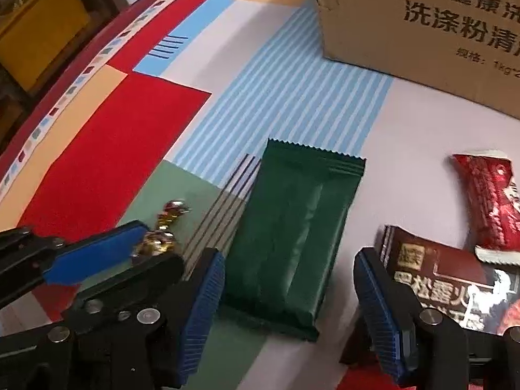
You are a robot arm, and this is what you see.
Question: A person stands across from the camera looking straight at it. To that person, is the dark green snack packet at (282, 252) on the left or right side of the candy at (498, 224)?
Answer: right

Question: Moving leftward in the image from the dark green snack packet at (282, 252), is the gripper heading away from or toward the candy at (498, 224)?
Answer: away from

